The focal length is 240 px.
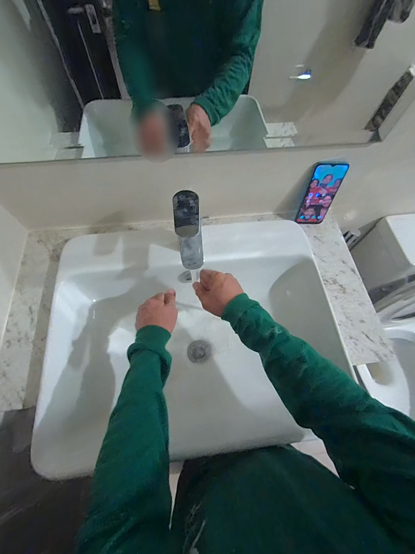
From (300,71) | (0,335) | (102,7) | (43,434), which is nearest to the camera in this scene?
(43,434)

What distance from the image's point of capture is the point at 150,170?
570 mm

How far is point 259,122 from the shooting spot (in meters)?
0.782

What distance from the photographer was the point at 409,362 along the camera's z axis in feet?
3.349

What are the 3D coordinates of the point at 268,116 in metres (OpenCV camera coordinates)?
(0.520, -1.374, 2.037)

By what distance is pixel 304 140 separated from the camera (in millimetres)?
1984

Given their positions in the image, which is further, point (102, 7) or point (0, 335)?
point (102, 7)

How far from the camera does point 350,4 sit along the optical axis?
132.0 centimetres

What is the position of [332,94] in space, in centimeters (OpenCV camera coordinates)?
(86.5, -126.2, 164.6)

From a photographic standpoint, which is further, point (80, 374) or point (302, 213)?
point (302, 213)

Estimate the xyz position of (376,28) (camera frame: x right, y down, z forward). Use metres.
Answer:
(0.938, -1.374, 1.319)

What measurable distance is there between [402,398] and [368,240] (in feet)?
2.270

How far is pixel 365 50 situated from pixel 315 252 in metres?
1.641

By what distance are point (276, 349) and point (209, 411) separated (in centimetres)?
25.0

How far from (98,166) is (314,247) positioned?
567 millimetres

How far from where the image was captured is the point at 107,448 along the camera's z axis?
0.297 m

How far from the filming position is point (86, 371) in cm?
49.6

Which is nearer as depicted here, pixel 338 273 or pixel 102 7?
pixel 338 273

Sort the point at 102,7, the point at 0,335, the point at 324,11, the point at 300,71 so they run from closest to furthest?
1. the point at 0,335
2. the point at 102,7
3. the point at 324,11
4. the point at 300,71

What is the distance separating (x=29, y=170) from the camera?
1.700 feet

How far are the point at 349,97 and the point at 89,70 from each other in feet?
5.278

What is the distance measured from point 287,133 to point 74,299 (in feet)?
2.727

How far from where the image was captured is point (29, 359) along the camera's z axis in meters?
0.477
